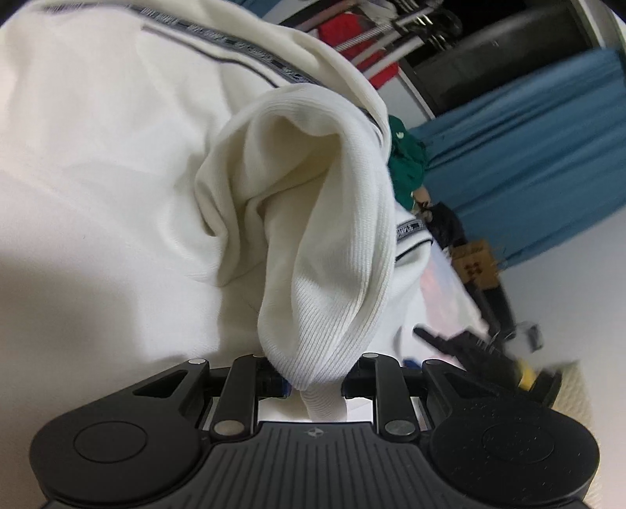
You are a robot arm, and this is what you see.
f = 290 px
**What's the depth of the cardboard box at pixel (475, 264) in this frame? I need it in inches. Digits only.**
66.6

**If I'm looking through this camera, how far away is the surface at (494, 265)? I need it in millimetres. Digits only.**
1638

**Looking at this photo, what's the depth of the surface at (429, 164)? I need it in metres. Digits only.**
1.503

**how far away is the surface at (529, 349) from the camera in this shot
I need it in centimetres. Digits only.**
146.2

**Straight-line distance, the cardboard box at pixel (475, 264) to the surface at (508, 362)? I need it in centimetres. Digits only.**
172.1

